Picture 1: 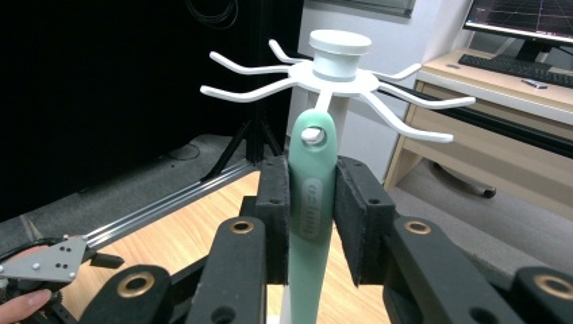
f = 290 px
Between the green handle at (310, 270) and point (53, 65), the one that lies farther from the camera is point (53, 65).
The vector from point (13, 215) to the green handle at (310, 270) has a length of 160.1 cm.
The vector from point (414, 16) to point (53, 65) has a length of 138.2 cm.
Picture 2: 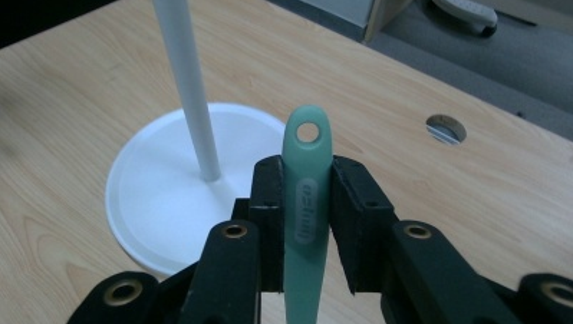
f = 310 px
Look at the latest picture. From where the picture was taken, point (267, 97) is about 40.5 cm away.
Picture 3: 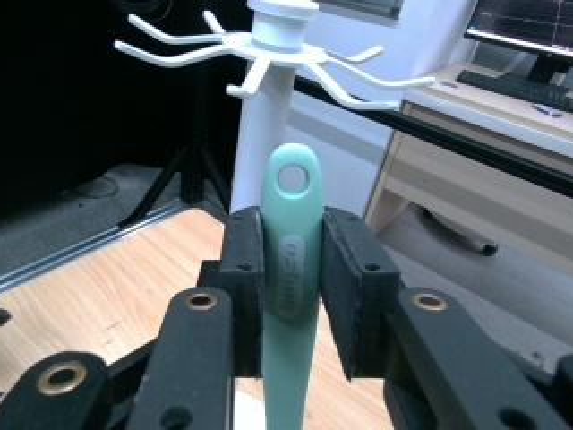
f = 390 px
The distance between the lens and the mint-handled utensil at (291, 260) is 10.8 cm.
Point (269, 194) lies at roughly 10.2 cm from the camera.
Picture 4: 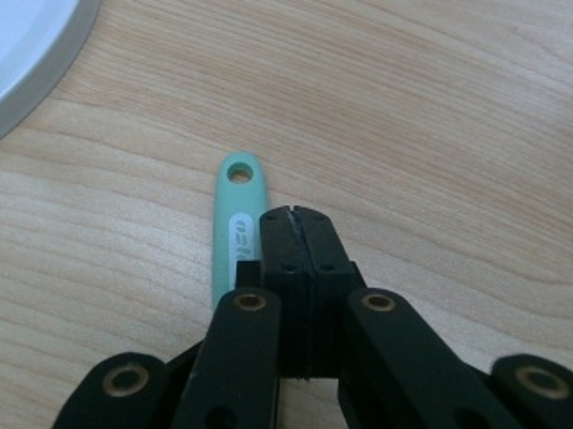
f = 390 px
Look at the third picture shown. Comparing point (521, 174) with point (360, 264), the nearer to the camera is point (360, 264).
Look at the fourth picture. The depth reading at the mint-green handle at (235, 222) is 10.2 cm.
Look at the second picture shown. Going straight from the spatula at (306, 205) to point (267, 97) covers 31.5 cm.
